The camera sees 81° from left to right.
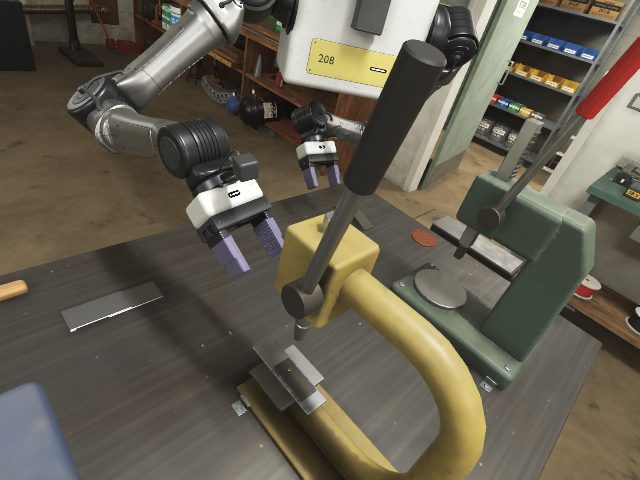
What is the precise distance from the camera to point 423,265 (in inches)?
36.33

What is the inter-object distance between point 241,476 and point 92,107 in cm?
64.3

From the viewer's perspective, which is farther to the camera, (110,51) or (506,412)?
(110,51)

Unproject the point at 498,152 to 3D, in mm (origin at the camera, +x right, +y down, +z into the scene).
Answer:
(2431, -1191, 5061)

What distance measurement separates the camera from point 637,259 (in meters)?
2.351

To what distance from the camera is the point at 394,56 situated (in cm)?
82.8

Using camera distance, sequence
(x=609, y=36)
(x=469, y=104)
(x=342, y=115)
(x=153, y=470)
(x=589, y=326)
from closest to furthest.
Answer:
(x=153, y=470)
(x=589, y=326)
(x=342, y=115)
(x=469, y=104)
(x=609, y=36)

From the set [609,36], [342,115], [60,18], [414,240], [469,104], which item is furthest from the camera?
[60,18]

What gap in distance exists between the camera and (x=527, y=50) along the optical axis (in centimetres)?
473.6

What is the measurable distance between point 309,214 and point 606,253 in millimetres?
2375

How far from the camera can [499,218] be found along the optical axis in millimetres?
640

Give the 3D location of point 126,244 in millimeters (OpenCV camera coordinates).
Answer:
(-425, 10, 816)

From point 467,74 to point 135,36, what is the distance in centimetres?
452.9

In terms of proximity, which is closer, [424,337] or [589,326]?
[424,337]

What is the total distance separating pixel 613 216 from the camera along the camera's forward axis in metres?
2.378

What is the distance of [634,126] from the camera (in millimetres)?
2186

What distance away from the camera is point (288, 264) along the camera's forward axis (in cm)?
42.8

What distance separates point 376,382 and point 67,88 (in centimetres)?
421.1

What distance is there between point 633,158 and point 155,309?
274.3 cm

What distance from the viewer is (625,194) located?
1.861 meters

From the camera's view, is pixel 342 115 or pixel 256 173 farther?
pixel 342 115

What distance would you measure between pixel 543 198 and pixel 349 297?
18.21 inches

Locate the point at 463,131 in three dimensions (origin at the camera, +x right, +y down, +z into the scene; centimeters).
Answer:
(136.5, -103.2, 353.5)
